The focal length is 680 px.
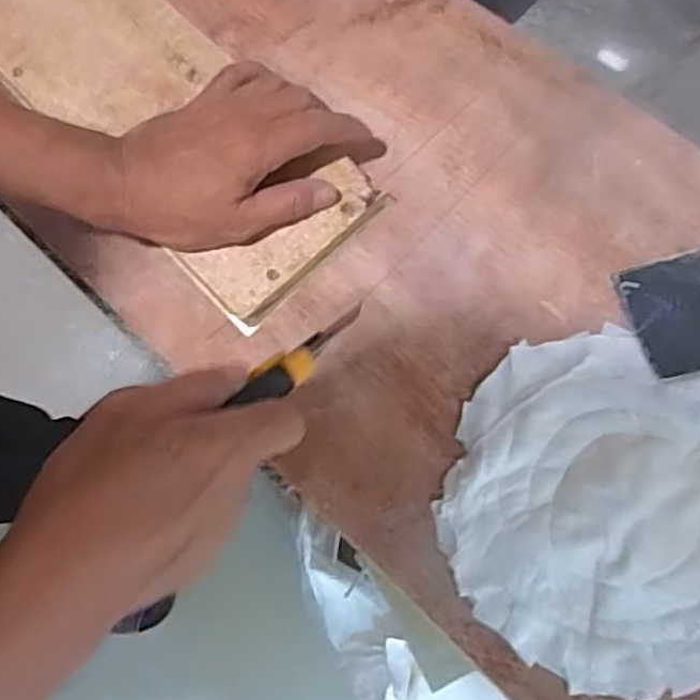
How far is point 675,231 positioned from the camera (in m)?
0.435

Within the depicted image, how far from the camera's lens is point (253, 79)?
399 mm

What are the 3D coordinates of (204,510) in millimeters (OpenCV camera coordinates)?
(-62, 66, 284)

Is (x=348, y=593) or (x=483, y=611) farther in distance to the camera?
(x=348, y=593)

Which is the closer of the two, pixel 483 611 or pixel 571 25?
pixel 483 611

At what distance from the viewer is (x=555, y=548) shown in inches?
14.50

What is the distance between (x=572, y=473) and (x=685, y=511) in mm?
56

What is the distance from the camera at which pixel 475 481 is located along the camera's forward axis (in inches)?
14.92

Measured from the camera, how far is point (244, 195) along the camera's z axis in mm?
375

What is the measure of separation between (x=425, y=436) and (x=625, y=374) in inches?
4.60

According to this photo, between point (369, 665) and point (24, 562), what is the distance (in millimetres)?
527

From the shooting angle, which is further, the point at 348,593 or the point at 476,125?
the point at 348,593

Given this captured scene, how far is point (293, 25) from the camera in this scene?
46.9 cm

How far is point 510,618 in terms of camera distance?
36.3cm

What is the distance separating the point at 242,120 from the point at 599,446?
26.6 centimetres

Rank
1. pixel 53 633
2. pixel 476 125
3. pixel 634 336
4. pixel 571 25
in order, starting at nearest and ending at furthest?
pixel 53 633 → pixel 634 336 → pixel 476 125 → pixel 571 25

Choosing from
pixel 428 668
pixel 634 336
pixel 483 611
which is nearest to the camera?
pixel 483 611

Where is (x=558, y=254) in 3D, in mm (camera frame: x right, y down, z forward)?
(124, -60, 428)

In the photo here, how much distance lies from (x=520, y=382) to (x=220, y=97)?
24.1 cm

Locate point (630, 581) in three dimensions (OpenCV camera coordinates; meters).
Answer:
(0.138, 0.115, 0.369)

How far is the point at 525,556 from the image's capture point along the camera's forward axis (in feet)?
1.214

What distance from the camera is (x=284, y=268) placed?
40.0 centimetres

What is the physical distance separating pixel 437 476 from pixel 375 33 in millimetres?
305
